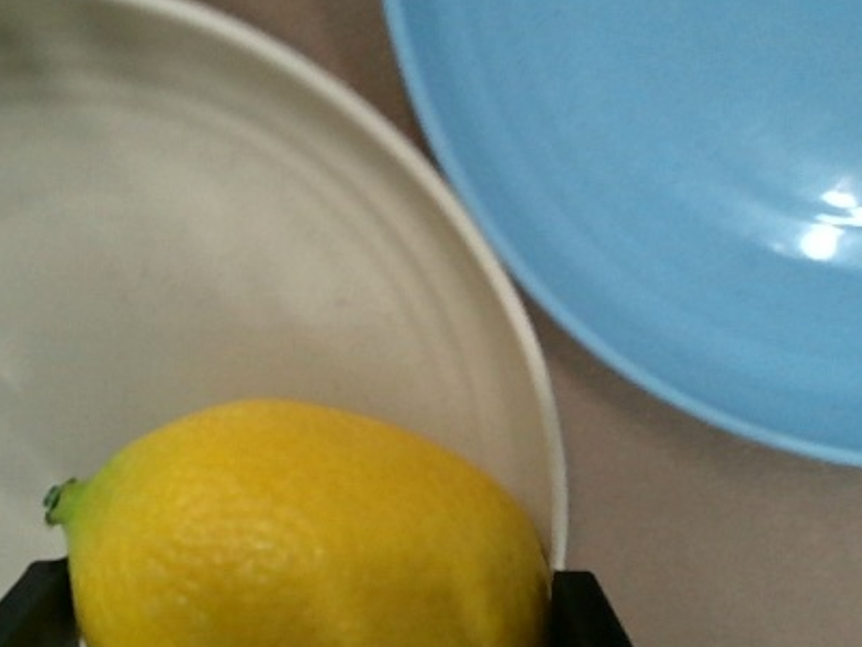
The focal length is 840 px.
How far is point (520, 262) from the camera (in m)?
0.14
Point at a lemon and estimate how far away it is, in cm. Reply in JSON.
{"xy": [311, 594], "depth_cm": 12.5}
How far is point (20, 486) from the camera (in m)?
0.18
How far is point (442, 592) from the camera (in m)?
0.13
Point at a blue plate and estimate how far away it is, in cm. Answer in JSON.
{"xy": [723, 18], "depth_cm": 14.6}
